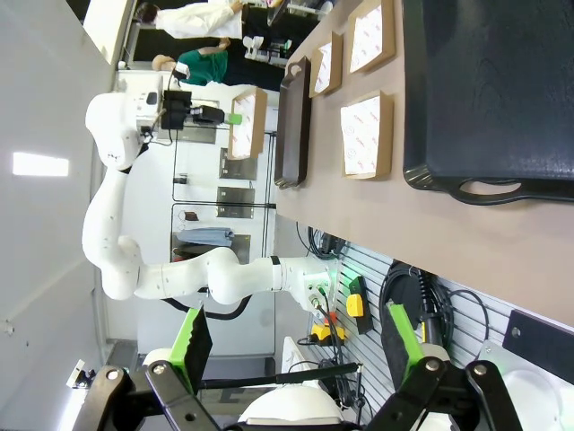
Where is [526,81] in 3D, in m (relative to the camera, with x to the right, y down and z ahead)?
(0.234, -0.141, 0.243)

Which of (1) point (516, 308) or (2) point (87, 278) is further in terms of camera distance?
(2) point (87, 278)

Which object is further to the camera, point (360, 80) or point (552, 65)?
point (360, 80)

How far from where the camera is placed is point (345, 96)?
2.157ft

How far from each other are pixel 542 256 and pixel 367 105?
0.391 meters

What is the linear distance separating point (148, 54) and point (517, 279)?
4858 mm

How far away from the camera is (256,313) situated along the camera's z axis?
4.453 m

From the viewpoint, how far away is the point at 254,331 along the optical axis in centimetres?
446.7

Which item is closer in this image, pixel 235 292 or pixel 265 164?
pixel 235 292

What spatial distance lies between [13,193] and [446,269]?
266.0cm

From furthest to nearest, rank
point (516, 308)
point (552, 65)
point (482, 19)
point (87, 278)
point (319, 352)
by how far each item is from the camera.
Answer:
point (87, 278) → point (319, 352) → point (516, 308) → point (482, 19) → point (552, 65)

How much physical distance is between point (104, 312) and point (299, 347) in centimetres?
377.7

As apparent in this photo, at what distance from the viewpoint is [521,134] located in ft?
0.846

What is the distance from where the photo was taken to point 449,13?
0.334 m

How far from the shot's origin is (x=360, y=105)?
0.556m

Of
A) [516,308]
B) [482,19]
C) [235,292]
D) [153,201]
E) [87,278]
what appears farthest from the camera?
[153,201]

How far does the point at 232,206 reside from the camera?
4361 millimetres

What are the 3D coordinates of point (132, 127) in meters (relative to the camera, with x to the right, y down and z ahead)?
(-0.343, -0.206, 0.623)

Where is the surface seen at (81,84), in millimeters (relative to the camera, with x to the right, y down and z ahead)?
(-2251, -1476, 2755)

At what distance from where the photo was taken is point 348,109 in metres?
0.586

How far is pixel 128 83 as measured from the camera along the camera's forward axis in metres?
3.820

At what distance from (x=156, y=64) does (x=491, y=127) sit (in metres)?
3.083

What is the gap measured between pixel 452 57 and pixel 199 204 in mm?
4141
